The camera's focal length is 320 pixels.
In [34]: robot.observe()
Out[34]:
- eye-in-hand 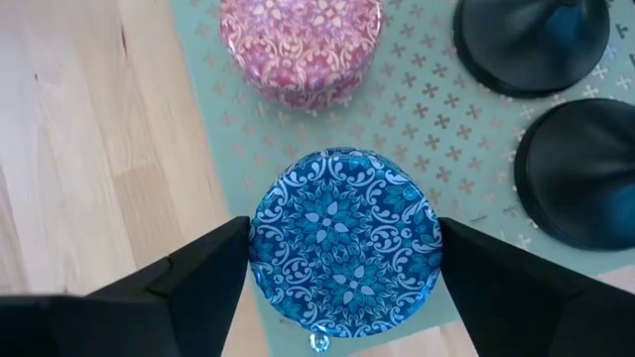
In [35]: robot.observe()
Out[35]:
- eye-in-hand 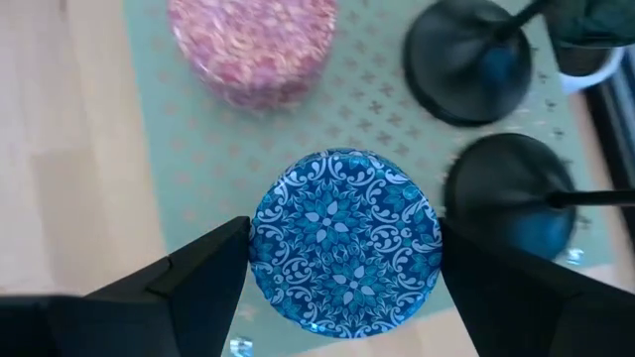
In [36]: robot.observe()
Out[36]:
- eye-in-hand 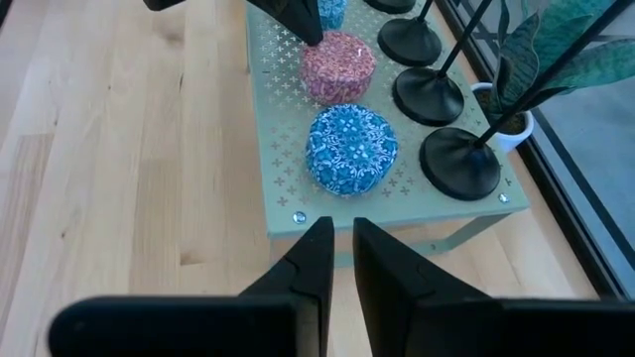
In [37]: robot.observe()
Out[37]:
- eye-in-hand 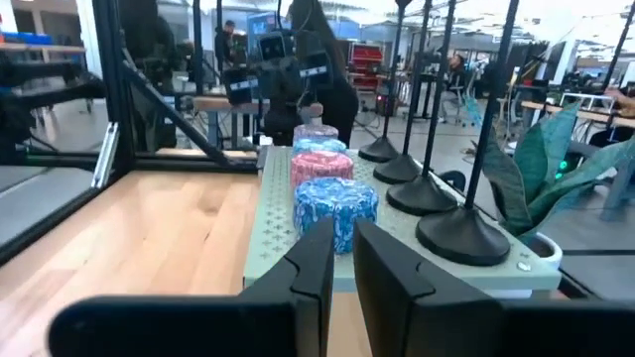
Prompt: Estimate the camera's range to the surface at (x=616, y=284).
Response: About 1818 millimeters.

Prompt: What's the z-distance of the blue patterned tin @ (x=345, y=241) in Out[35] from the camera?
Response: 97 millimeters, roughly.

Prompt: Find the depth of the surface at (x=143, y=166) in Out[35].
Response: It's about 267 millimeters away.

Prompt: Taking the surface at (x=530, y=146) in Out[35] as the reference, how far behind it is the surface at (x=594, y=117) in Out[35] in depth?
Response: The surface at (x=594, y=117) in Out[35] is 181 millimeters farther back.

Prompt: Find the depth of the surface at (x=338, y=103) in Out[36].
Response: Roughly 276 millimeters from the viewpoint.

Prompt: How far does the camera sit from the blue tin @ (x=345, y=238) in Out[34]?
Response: Estimated at 97 millimeters.

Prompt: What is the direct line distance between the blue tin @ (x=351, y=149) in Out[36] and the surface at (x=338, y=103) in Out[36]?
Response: ~76 millimeters

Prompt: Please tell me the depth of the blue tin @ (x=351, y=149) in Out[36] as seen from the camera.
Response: Estimated at 215 millimeters.

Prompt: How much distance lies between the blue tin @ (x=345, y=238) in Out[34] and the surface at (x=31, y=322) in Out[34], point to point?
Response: Close to 75 millimeters.

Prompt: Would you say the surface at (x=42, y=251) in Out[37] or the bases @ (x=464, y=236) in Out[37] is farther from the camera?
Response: Probably the surface at (x=42, y=251) in Out[37].

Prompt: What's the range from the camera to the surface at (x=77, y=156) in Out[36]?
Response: It's roughly 360 millimeters from the lens.

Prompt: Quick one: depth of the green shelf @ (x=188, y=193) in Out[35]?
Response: Looks like 141 millimeters.

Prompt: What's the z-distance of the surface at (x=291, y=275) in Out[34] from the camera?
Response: Approximately 100 millimeters.

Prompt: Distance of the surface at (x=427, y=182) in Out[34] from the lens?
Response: Roughly 147 millimeters.

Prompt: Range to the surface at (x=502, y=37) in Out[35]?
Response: The camera is 139 millimeters from the surface at (x=502, y=37) in Out[35].

